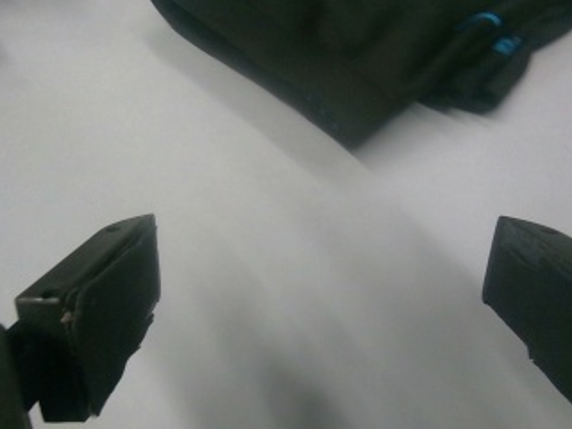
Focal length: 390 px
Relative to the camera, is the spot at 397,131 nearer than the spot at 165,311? No.
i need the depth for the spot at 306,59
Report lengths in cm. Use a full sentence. The z-distance from the camera to the spot at 306,59 is 19.5 centimeters.
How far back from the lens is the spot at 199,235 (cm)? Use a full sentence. Looking through the camera, the spot at 199,235 is about 16.6 centimeters away.
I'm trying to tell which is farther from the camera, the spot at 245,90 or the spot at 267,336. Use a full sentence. Looking at the spot at 245,90 and the spot at 267,336, the one further back is the spot at 245,90.
